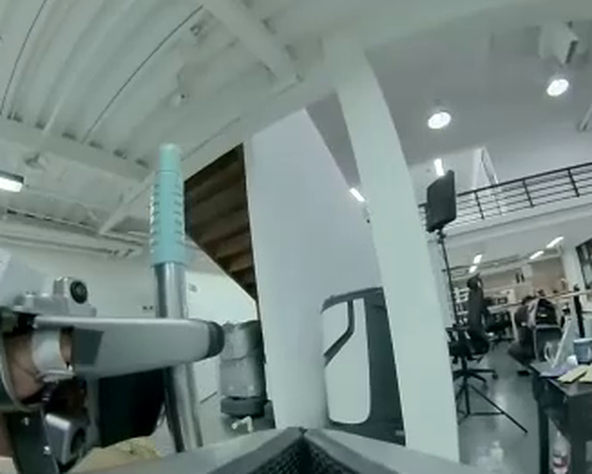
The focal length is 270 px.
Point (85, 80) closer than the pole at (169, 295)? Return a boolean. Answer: False
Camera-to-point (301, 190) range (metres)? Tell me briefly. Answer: From the viewpoint of this photo, point (301, 190) is 2.55 m away.
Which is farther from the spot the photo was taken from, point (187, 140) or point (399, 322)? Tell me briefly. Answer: Comparing how far point (187, 140) and point (399, 322) are from the camera, the farther is point (187, 140).
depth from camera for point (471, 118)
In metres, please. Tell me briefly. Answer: Point (471, 118) sits 5.75 m from the camera.
